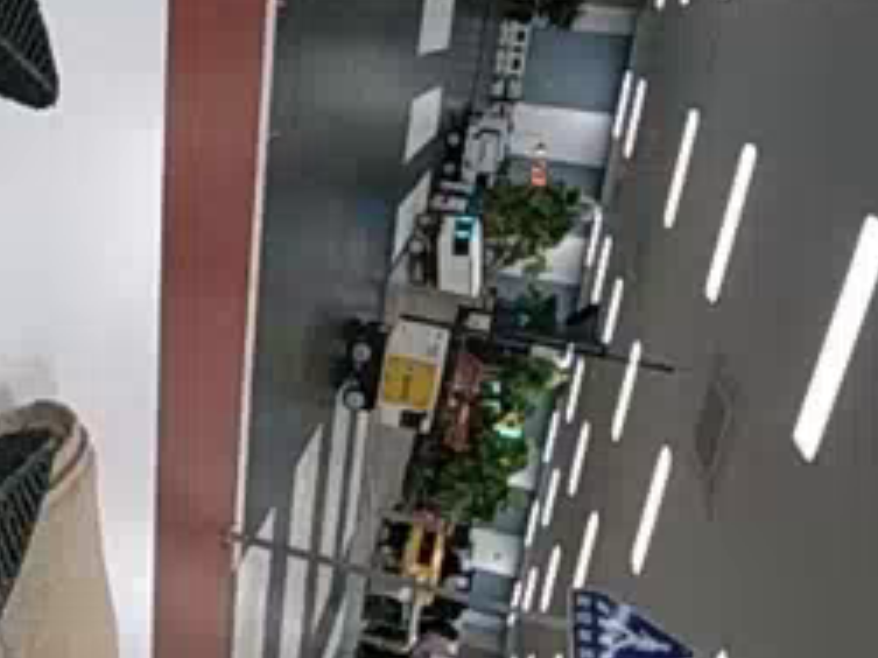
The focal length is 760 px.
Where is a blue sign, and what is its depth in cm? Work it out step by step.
Pixel: (624, 649)
Opposite edges: (571, 638), (673, 638)
Size in the image = 673 − 571 = 102 px
Actual size ≈ 41.2 cm
Depth = focal length × actual size ÷ size in the image = 760 × 41.2 ÷ 102 = 307.0 cm
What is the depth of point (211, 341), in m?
3.068
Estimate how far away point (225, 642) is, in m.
3.816
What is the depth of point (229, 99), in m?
2.793
